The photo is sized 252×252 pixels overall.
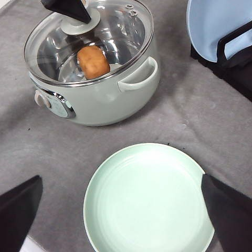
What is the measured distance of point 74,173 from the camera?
17.14 inches

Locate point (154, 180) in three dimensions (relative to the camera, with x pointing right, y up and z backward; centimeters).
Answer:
(4.7, -9.0, -39.3)

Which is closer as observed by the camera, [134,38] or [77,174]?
[77,174]

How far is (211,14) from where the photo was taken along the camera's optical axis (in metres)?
0.45

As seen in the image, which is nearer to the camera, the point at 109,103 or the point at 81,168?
the point at 109,103

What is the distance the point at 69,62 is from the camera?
1.642 feet

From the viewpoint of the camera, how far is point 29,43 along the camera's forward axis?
441 millimetres

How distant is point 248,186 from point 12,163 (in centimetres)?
42.8

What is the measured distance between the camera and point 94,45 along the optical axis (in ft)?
1.67

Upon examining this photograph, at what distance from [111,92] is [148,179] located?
156mm

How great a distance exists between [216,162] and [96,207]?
0.21 m

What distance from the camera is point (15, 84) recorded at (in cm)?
59.7

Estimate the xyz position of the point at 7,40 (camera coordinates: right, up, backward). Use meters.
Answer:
(-0.358, 0.257, -0.712)

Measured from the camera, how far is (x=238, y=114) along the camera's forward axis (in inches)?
17.24

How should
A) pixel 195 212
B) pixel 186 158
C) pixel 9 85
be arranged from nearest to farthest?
pixel 195 212 < pixel 186 158 < pixel 9 85

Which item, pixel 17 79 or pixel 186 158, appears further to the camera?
pixel 17 79

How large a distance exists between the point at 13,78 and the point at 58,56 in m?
0.20

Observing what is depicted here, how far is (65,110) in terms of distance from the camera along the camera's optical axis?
0.41 metres

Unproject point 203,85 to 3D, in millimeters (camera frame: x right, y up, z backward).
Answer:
(156, 82, -487)

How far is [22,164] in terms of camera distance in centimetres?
46.7

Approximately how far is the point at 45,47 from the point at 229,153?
1.272 ft

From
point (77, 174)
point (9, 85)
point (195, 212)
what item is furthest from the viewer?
point (9, 85)

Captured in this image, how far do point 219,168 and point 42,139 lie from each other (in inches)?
13.42
